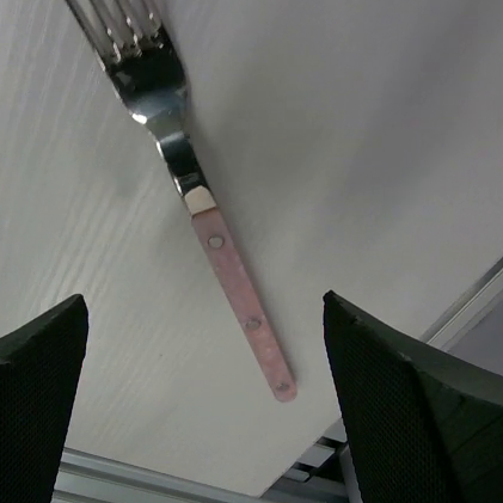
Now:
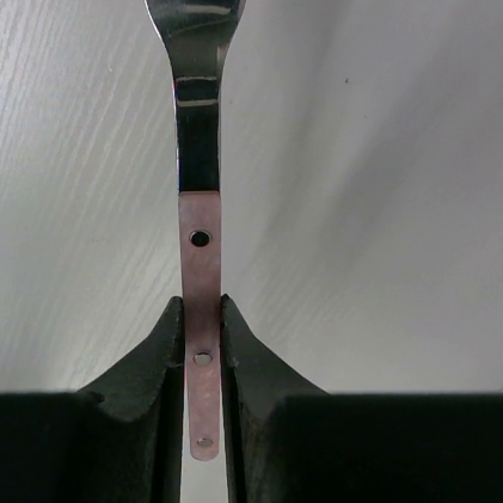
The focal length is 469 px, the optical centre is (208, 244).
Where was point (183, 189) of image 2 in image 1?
moved
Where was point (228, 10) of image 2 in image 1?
moved
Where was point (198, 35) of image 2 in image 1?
moved
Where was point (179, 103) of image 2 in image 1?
moved
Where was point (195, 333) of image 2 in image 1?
moved
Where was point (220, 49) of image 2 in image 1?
moved
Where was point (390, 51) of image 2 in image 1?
out of view
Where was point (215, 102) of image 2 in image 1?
moved
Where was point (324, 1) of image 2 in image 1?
out of view
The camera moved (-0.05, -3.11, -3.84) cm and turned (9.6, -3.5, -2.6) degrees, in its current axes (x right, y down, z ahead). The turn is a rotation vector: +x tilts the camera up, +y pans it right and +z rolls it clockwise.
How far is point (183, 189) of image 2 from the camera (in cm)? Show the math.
In image 1: it moved, so can't triangulate
Depth by eye ~ 12.4 cm
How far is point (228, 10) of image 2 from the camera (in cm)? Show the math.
In image 1: it moved, so can't triangulate
Depth by eye ~ 10.2 cm
